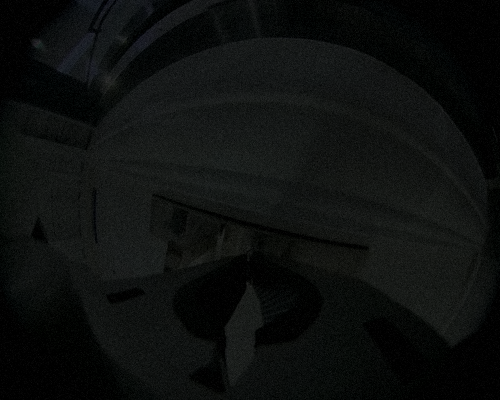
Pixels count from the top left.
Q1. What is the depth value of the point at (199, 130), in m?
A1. Looks like 0.102 m.

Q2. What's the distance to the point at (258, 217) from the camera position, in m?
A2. Roughly 0.130 m.

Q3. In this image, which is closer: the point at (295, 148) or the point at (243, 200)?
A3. It's the point at (295, 148).

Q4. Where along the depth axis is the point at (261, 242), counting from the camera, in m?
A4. That's 0.124 m.

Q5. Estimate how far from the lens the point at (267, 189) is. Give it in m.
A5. About 0.100 m.

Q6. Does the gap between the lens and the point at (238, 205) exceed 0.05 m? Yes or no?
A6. yes

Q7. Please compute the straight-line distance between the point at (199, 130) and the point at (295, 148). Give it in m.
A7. Estimated: 0.091 m.

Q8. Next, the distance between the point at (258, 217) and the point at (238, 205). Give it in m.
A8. Looks like 0.031 m.

